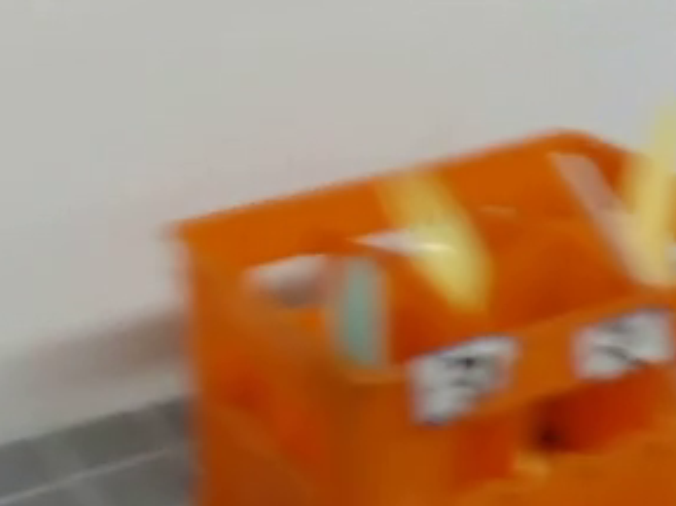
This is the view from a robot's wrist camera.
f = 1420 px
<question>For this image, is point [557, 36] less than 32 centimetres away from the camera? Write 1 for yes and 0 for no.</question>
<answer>0</answer>
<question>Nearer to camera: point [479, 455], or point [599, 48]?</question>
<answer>Point [479, 455] sits closer.</answer>
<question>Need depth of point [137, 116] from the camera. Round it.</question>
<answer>Point [137, 116] sits about 62 centimetres away.</answer>
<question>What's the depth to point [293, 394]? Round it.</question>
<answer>About 49 centimetres.</answer>
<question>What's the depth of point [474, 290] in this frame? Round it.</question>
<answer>I'd say 54 centimetres.</answer>
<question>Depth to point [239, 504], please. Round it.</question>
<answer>Depth: 55 centimetres.</answer>
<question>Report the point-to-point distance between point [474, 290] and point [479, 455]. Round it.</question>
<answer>Straight line: 7 centimetres.</answer>
